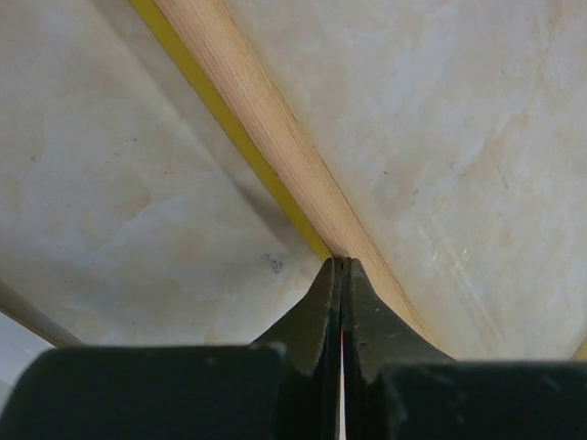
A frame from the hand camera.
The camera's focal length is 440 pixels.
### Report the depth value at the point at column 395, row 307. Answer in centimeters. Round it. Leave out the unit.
18

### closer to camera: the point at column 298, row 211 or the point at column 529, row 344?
point at column 298, row 211

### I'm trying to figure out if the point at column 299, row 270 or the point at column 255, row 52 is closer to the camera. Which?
point at column 255, row 52

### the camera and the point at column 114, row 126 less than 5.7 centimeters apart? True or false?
False

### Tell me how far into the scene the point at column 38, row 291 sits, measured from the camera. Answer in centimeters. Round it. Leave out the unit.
13

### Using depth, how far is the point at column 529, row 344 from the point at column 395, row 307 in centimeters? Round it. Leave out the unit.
13

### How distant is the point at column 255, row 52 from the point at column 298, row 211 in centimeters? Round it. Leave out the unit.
5

